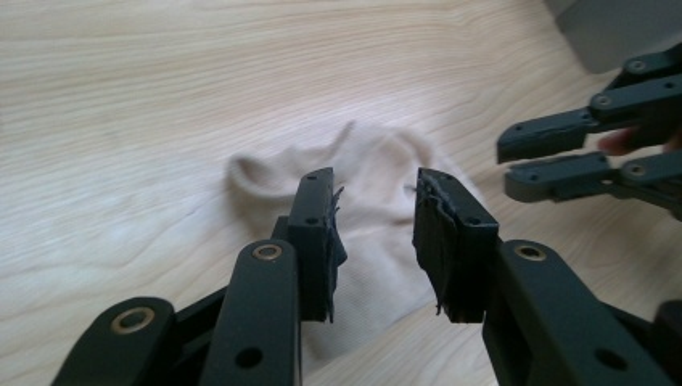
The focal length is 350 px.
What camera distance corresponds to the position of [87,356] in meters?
0.051

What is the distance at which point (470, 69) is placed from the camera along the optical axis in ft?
0.759

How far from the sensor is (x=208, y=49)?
0.169m

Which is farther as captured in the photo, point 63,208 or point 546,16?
point 546,16

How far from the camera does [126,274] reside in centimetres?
13.3

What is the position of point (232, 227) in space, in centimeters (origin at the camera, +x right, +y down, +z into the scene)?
(-4.7, 1.5, 15.1)

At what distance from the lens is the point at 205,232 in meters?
0.147

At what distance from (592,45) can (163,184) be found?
1.033ft

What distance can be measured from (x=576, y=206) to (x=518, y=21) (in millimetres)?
146

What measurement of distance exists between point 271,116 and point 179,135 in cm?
4.3

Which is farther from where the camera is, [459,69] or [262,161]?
[459,69]

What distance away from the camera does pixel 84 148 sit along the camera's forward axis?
139 mm

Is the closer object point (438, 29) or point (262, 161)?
point (262, 161)

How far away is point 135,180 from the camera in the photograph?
143 mm

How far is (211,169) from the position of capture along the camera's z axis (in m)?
0.154

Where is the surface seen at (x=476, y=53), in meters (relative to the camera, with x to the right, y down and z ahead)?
(0.093, -0.095, 0.238)

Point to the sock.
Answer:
[378, 200]

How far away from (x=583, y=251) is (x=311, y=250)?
21.8cm
